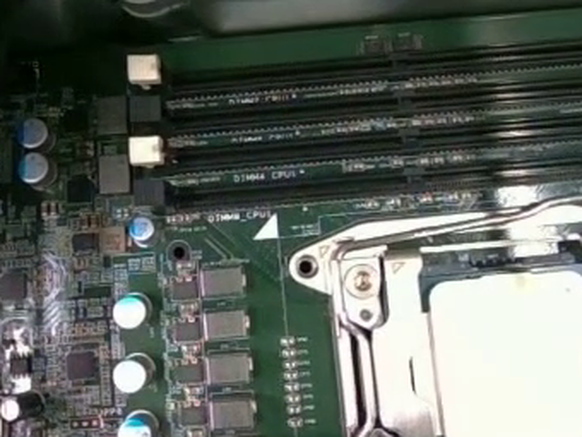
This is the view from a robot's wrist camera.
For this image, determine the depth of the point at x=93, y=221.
~6.8 inches

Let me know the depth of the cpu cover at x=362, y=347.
~6.6 inches

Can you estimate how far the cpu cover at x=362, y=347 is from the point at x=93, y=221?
~2.9 inches

